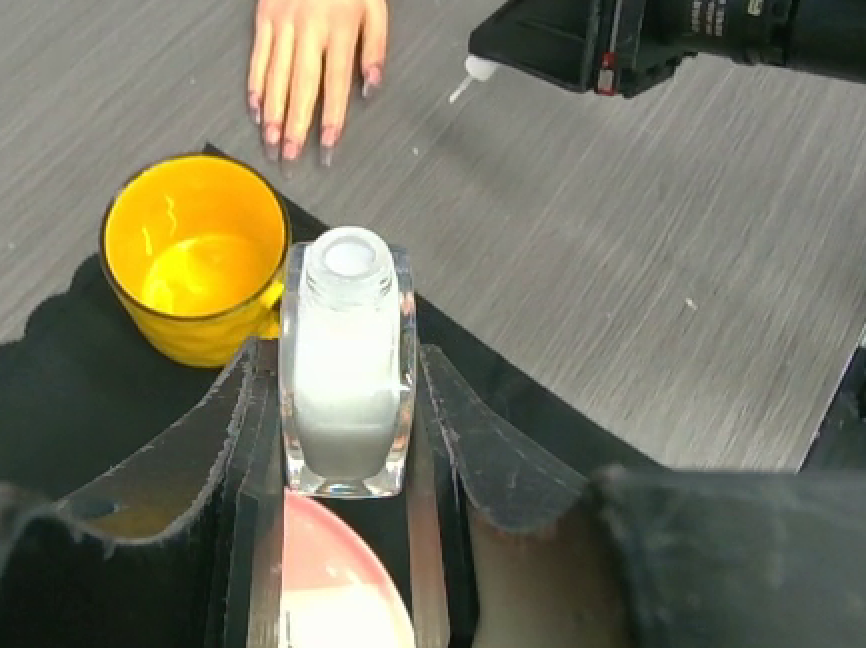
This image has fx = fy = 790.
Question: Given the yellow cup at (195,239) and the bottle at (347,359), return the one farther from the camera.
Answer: The yellow cup

